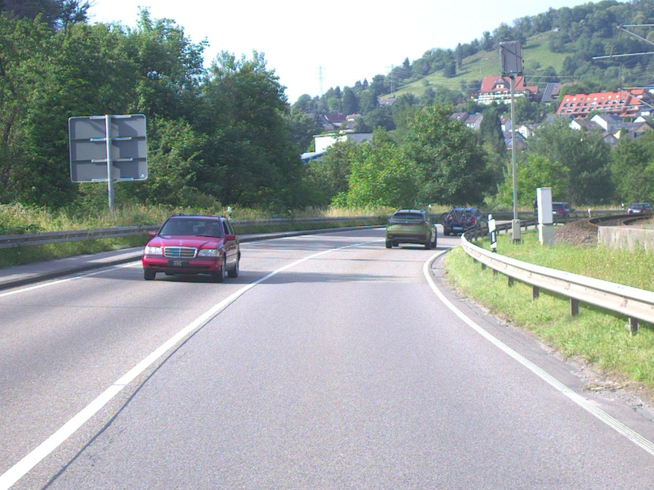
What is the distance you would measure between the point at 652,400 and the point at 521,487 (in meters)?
4.61

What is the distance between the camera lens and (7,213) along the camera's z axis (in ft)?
141

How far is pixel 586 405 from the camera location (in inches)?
523

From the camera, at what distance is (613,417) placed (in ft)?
41.0

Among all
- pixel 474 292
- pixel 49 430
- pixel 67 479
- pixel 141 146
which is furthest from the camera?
pixel 141 146

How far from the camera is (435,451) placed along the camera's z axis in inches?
418

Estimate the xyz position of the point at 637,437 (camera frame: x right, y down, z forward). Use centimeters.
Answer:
(210, 129, 1137)

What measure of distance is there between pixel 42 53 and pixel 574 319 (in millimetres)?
47035

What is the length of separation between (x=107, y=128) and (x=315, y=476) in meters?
50.9

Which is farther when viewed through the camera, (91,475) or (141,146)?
(141,146)

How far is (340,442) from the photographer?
1112 cm

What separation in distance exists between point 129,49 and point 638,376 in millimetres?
57007

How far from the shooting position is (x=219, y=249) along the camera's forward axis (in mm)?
36616

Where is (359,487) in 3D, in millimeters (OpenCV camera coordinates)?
(177, 1327, 9287)

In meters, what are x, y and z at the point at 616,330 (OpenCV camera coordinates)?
(3.09, 0.90, 18.00)

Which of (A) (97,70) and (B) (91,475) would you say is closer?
(B) (91,475)

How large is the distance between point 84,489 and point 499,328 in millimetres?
13001

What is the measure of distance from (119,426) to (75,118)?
55874 mm

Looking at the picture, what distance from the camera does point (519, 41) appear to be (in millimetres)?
50690

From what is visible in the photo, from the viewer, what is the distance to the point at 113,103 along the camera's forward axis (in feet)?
231

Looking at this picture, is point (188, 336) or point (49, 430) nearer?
point (49, 430)

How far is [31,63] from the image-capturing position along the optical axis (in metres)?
68.3

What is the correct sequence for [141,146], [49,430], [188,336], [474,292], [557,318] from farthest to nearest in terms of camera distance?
[141,146] > [474,292] > [557,318] > [188,336] > [49,430]
